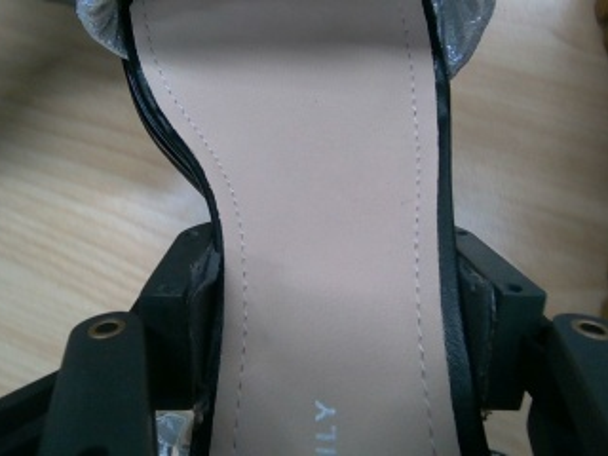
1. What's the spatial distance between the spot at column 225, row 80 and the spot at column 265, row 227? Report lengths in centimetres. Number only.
3.2
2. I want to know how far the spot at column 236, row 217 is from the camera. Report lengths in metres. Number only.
0.080
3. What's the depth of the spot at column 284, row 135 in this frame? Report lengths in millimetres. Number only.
83
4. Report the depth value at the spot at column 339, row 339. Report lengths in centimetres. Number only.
7.6
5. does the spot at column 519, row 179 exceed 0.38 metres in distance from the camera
No
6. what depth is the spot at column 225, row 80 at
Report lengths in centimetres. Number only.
8.5
